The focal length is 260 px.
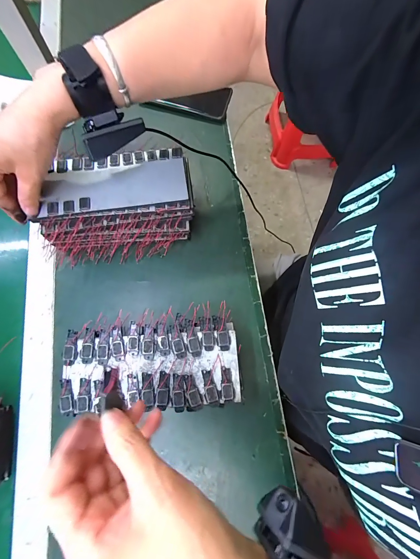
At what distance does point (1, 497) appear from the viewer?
0.412 metres

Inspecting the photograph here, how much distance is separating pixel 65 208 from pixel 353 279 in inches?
12.90

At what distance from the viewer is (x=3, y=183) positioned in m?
0.276

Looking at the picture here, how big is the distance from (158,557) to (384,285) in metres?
0.223

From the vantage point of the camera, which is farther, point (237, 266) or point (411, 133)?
point (237, 266)

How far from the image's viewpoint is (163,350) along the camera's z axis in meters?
0.299

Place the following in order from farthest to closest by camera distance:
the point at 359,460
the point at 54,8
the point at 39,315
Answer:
the point at 54,8 > the point at 39,315 > the point at 359,460

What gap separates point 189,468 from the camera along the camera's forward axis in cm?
32.0

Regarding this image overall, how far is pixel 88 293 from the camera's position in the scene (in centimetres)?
37.6

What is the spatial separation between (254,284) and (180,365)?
163 mm

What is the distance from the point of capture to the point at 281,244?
113.8cm

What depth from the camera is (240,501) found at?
1.006 ft

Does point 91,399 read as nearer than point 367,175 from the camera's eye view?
No

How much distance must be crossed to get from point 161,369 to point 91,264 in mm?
196

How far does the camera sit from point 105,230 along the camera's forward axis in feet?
1.165

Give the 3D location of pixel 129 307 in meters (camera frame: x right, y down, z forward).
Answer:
(-0.117, 0.041, 0.375)

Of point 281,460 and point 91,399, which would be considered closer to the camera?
point 91,399

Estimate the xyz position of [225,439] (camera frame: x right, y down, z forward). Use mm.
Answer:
(21, 210, 335)

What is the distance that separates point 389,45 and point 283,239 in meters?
1.042

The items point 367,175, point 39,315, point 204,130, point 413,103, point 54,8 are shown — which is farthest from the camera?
point 54,8

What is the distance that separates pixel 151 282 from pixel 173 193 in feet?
0.443

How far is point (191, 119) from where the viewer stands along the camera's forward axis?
458 mm

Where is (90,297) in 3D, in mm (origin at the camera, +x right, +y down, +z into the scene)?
(-174, 26, 375)
